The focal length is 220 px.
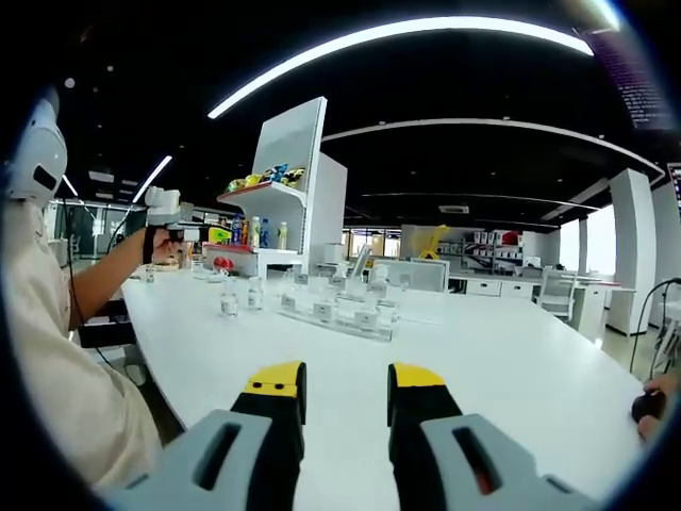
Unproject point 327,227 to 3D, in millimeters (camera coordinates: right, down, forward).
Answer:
(-361, -462, 3602)

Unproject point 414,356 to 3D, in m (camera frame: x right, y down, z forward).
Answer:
(0.121, 0.187, 0.380)

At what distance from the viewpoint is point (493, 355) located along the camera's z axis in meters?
0.35

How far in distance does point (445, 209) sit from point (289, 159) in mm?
4683

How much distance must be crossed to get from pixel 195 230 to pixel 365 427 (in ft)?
1.37

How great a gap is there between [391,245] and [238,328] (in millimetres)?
5166

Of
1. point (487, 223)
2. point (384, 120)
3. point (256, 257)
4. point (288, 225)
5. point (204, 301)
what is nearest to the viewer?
point (204, 301)

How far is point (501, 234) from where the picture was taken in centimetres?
493.1

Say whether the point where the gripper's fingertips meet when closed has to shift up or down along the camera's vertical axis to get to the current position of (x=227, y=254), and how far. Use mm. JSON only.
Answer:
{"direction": "up", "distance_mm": 61}

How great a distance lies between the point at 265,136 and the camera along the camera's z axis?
5.552ft

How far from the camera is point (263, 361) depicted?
0.31 meters

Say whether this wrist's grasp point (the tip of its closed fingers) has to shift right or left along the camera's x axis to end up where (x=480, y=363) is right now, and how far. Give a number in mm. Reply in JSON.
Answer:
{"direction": "right", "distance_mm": 227}

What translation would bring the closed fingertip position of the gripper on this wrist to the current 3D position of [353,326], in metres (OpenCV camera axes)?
(-0.002, 0.103, 0.362)

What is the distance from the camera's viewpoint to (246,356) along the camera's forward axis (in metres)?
0.32

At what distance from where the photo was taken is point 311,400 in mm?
231

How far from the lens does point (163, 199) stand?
307 millimetres

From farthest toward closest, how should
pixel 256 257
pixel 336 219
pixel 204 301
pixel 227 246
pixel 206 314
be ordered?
pixel 336 219 > pixel 227 246 > pixel 256 257 > pixel 204 301 > pixel 206 314

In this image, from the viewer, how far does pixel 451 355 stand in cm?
37.6

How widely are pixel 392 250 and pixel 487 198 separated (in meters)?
2.70

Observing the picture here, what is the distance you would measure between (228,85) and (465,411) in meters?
3.20

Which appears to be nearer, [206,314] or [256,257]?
[206,314]

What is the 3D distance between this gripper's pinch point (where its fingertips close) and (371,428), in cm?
14.0

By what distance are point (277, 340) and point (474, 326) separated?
20.64 inches

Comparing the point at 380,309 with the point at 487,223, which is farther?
the point at 487,223

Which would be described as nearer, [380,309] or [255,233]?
[380,309]

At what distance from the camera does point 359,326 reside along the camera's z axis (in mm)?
483

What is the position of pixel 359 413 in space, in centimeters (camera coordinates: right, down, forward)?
(1.1, 18.1, 21.3)
